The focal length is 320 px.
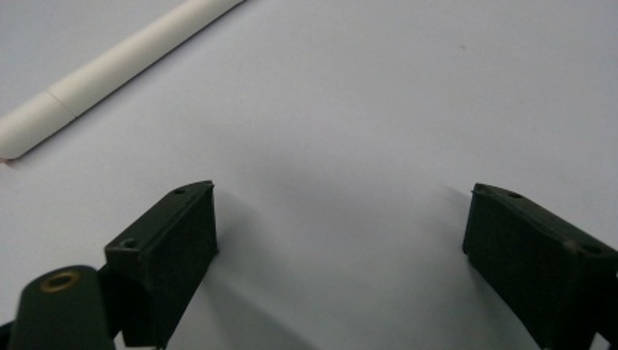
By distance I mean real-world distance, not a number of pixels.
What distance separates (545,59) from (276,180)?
0.435 ft

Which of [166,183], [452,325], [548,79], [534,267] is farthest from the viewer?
[548,79]

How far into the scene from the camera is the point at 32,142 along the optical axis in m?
0.118

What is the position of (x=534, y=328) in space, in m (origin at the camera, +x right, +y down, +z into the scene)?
(0.047, 0.032, 0.065)

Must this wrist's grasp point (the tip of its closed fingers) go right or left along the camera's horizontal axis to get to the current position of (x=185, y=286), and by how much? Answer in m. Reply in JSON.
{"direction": "left", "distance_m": 0.037}

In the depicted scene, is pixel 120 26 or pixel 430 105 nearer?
pixel 430 105

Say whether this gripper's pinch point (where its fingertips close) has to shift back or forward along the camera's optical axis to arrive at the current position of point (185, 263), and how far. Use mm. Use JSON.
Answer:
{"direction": "back", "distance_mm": 41}

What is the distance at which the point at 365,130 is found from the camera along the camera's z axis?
0.123 m

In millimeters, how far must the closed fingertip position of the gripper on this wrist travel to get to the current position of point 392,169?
24

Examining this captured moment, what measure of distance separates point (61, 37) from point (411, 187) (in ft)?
0.564

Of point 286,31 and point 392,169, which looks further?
point 286,31

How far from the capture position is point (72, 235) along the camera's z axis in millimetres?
104

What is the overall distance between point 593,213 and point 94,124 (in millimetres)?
187

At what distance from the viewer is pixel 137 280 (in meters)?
0.057

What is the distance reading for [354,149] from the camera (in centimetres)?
11.9

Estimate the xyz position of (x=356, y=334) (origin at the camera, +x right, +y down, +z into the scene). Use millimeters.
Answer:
(14, 46, 92)

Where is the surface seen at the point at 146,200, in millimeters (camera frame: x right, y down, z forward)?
(-57, 9, 110)

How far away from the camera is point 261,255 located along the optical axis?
0.102 metres

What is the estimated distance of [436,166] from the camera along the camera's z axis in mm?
116

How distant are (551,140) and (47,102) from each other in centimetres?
19.2

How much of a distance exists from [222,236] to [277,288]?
25 mm

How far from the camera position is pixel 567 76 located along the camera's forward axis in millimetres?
136

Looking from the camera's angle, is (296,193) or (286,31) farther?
(286,31)

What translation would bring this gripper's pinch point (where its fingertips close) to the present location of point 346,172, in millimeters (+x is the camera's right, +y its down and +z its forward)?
(5, -7, 3)

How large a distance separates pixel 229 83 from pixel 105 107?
0.168 ft

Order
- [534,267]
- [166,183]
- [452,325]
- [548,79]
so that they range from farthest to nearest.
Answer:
[548,79], [166,183], [452,325], [534,267]

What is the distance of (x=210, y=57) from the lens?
14.2 centimetres
